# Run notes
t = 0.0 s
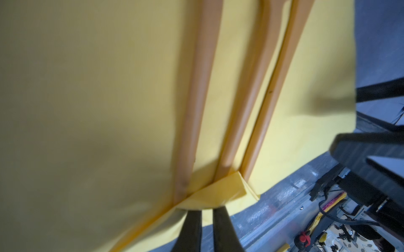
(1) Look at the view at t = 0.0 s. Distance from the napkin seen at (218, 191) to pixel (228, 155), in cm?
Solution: 2.2 cm.
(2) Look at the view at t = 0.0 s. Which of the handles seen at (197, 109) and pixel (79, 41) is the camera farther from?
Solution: The handles seen at (197, 109).
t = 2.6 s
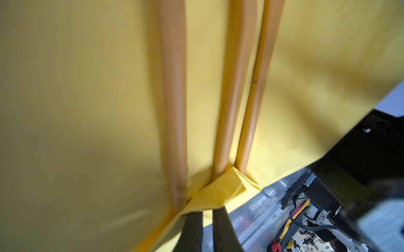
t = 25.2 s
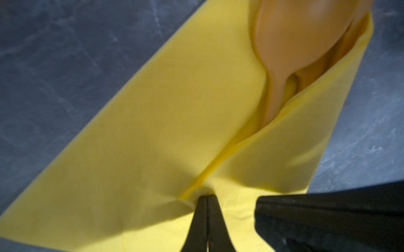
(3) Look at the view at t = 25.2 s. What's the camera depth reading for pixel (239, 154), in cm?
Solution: 8.3 cm.
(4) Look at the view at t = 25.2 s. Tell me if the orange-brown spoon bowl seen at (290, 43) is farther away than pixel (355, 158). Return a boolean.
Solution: False
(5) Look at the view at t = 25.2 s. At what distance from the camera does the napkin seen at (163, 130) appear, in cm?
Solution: 6.9 cm.
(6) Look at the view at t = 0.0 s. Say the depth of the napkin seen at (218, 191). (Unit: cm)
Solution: 8.7 cm.
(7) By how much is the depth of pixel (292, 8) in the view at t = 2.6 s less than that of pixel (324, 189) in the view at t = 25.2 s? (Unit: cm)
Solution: 8.2 cm.
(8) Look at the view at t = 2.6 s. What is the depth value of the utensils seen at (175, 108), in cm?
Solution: 5.3 cm.
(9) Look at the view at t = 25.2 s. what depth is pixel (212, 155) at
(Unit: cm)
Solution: 8.1 cm.
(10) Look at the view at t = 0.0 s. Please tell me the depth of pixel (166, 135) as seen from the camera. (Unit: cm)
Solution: 6.3 cm.
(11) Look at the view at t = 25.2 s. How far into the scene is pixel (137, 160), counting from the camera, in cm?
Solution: 7.0 cm.
